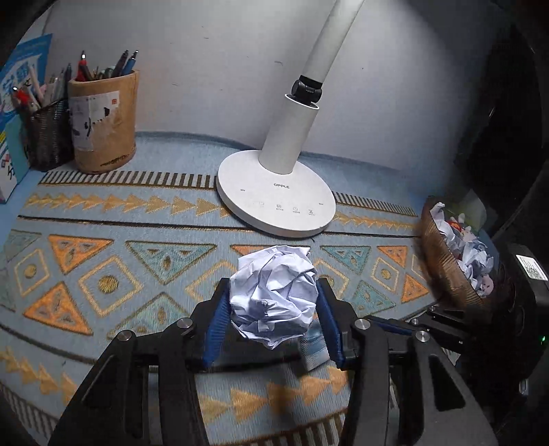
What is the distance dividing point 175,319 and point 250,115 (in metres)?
0.285

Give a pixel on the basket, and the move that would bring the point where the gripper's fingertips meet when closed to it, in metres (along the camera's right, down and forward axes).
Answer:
(443,261), offset (0.237, 0.010, 0.088)

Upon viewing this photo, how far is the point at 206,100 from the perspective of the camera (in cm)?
25.1

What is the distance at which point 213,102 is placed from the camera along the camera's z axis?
256mm

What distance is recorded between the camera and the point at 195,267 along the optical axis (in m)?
0.169

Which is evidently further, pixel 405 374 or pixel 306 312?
pixel 306 312

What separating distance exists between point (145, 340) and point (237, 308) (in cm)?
4.8

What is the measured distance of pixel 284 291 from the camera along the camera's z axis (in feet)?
0.317

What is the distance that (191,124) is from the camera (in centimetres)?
27.4

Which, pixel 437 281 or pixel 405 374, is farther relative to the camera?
pixel 437 281

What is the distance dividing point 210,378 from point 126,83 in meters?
0.288

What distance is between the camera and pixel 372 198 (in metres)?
0.368

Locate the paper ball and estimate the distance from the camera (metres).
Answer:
(275, 295), 0.092 metres

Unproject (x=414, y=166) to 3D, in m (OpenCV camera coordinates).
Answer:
(0.357, -0.157, 0.425)

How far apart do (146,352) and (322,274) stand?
18.0cm

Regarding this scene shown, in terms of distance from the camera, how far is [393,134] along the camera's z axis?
348mm

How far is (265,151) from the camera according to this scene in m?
0.267

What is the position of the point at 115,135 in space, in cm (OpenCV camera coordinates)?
(-18.4, -11.1, 17.8)

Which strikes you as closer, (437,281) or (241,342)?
(241,342)
